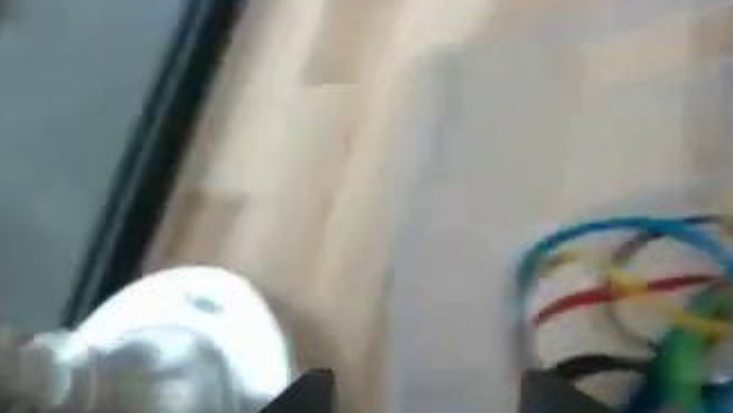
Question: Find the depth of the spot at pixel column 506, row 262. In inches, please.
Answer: 9.7 inches

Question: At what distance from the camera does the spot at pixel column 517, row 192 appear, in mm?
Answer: 256 millimeters

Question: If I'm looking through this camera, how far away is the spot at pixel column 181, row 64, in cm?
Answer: 36.1 centimeters

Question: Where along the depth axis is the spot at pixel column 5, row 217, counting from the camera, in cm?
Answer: 192.2 centimeters

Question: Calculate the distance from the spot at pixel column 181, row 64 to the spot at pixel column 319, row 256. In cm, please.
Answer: 13.5 centimeters

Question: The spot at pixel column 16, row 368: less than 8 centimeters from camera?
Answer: nope

